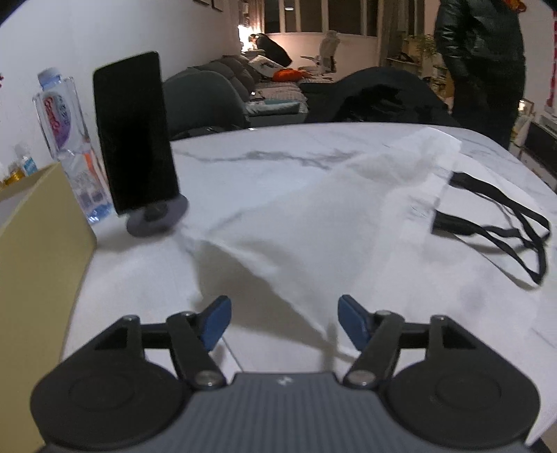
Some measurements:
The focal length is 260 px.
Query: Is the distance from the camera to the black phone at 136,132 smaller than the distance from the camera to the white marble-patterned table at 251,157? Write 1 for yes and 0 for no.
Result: 1
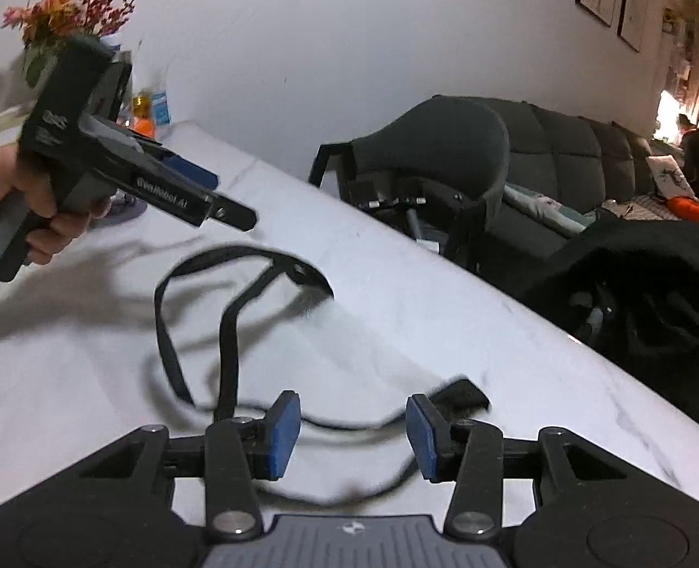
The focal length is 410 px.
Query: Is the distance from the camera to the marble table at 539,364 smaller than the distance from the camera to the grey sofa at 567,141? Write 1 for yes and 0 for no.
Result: 1
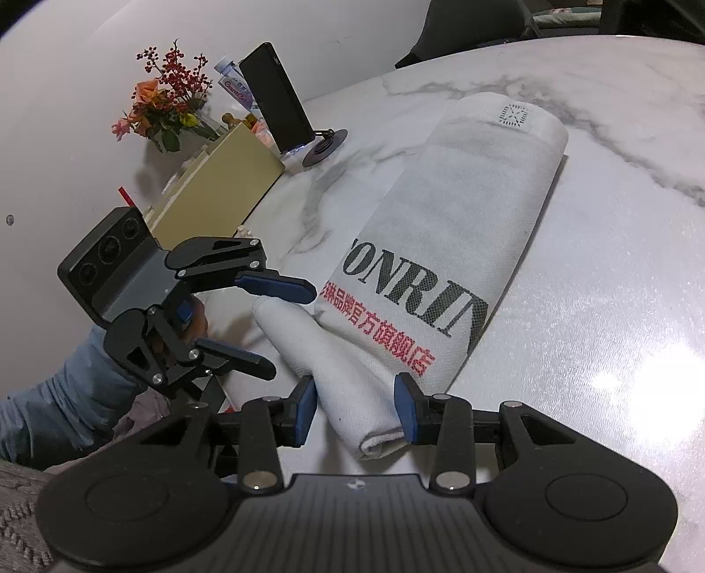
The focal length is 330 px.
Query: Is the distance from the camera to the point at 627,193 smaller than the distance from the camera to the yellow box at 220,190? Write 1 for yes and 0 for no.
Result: 1
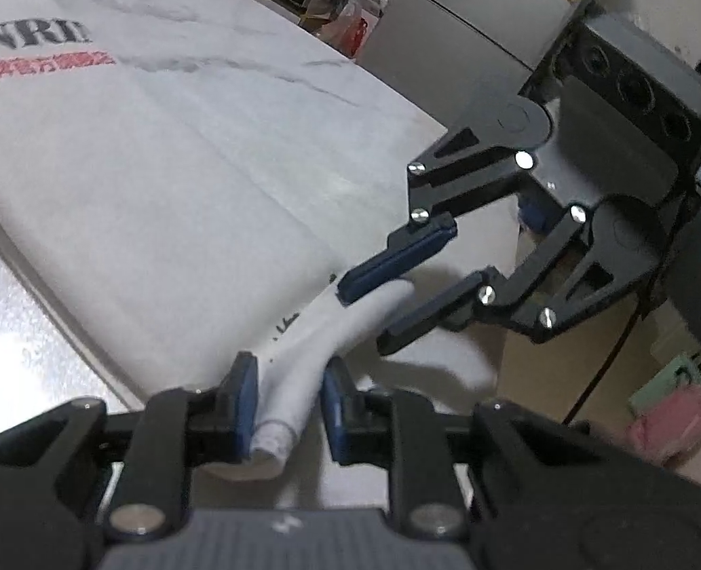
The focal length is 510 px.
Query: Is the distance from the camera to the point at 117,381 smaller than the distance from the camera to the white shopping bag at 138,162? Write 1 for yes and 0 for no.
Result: 1
